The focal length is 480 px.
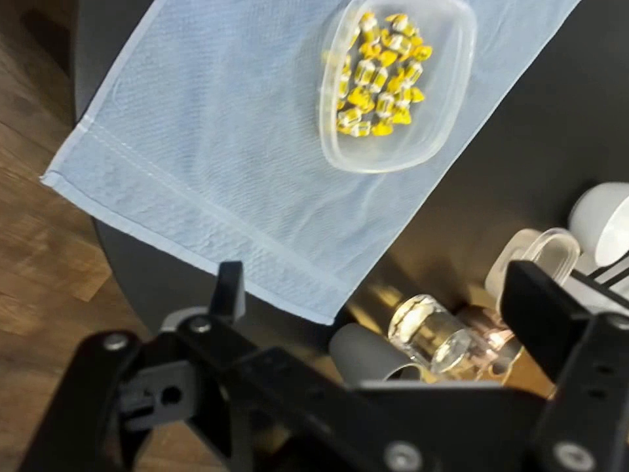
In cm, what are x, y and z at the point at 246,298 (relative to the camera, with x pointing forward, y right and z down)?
(52.5, -7.5, 6.9)

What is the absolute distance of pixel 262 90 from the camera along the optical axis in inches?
16.71

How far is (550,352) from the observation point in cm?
13.6

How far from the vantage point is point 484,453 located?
3.19 inches

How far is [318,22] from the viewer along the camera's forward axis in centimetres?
42.7

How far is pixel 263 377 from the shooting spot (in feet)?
0.291

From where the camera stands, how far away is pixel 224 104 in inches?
16.11

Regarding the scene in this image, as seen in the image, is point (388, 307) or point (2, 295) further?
point (2, 295)

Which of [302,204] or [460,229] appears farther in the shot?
[460,229]

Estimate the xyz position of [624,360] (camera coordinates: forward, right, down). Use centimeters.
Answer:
(9.8, 6.1, 2.4)

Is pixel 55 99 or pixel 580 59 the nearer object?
pixel 580 59

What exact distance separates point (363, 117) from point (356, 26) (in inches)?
3.76

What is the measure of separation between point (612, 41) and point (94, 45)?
2.294ft

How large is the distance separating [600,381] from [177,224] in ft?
1.263

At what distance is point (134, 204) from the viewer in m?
0.399

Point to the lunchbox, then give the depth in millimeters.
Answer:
(391, 154), 509 millimeters

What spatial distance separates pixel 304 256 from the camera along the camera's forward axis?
547 mm
